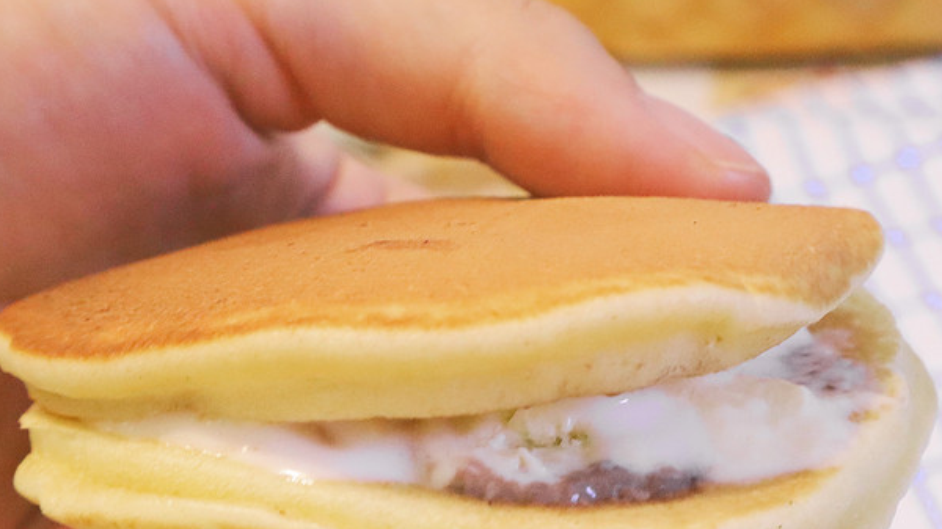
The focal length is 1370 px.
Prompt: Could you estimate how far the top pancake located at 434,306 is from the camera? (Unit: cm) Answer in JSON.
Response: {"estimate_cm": 13.0}

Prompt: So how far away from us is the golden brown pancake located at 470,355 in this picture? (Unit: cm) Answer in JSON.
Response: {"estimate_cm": 12.9}

